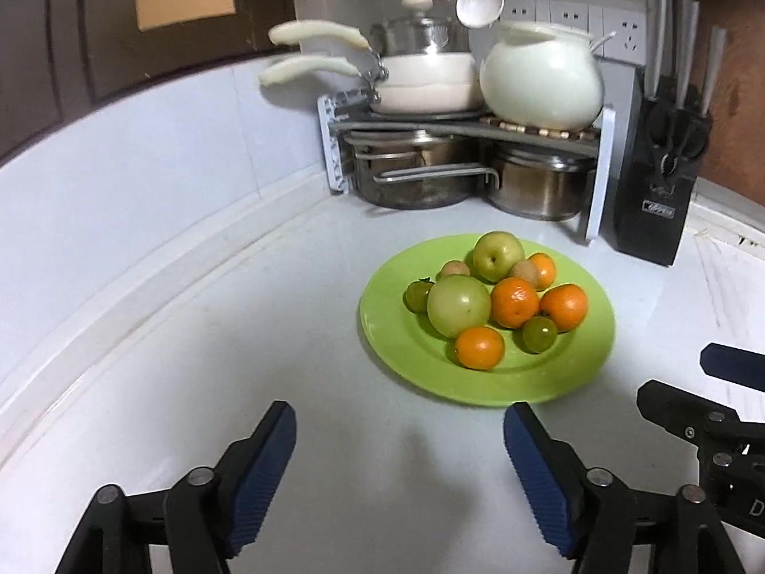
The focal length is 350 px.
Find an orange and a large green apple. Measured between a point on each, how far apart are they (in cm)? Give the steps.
Orange: pixel (513, 296), depth ≈ 26.4 cm
Large green apple: pixel (459, 299), depth ≈ 25.4 cm
Gap across the image ≈ 4.5 cm
Depth gap = 26.4 − 25.4 = 1.0 cm
Straight-line distance = √(gap across the image² + depth gap²) = √(4.5² + 1.0²) = 4.6 cm
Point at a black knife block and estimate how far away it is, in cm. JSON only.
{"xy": [650, 214], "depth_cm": 32.7}
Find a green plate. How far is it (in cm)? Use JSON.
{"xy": [405, 341], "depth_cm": 27.1}
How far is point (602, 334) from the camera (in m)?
0.252
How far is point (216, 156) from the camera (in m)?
0.370
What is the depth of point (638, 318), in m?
0.286
